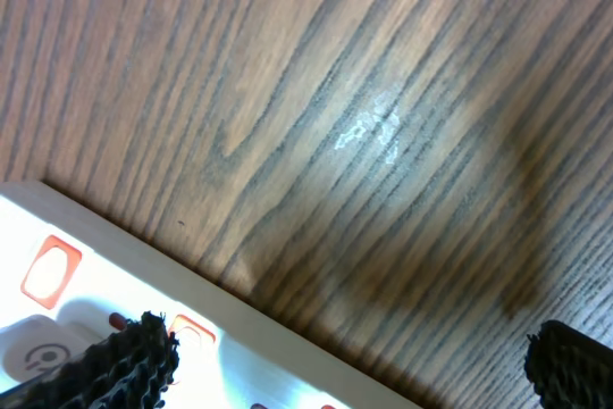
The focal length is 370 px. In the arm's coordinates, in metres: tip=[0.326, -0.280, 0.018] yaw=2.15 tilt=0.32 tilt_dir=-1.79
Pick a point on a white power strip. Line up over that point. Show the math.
White power strip: at (84, 273)
Spot straight below the gripper: (377, 295)
Error right in the picture ≈ -0.094 m
Error up in the picture ≈ 0.006 m
Picture right, in the arm's axes = (cos(yaw), sin(yaw)) = (cos(2.15), sin(2.15)) = (-0.547, 0.837)
Picture up, in the arm's axes = (-sin(yaw), cos(yaw)) = (-0.837, -0.547)
Move = error right × picture right + error up × picture up = -0.094 × (-0.547, 0.837) + 0.006 × (-0.837, -0.547) = (0.046, -0.082) m
Goal = tip + move = (0.326, -0.280) + (0.046, -0.082) = (0.372, -0.362) m
Distance to move = √(0.046² + (-0.082)²) = 0.094 m
Lined up already (within 0.02 m)? 0.094 ≥ 0.02, so no
